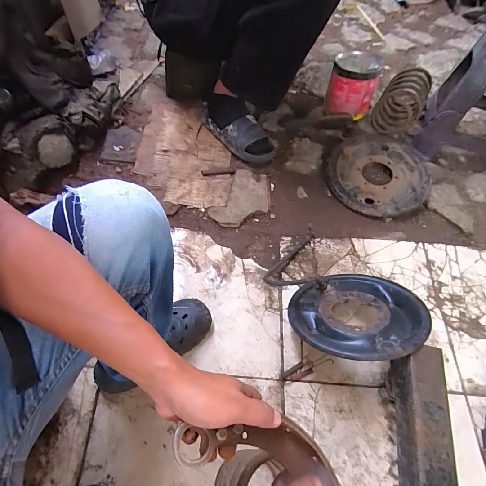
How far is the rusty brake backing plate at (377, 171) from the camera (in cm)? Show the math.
Endpoints: (325, 176), (430, 176)
Actual size ≈ 32.8 cm
Size in pixels = 430 - 325 = 105 px
Focal length ≈ 310 px
Distance from the camera = focal length * actual size / size in pixels = 310 * 32.8 / 105 = 96.8 cm
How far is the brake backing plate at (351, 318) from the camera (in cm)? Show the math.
Endpoints: (287, 317), (431, 317)
Actual size ≈ 31.2 cm
Size in pixels = 431 - 287 = 144 px
Distance from the camera = focal length * actual size / size in pixels = 310 * 31.2 / 144 = 67.2 cm
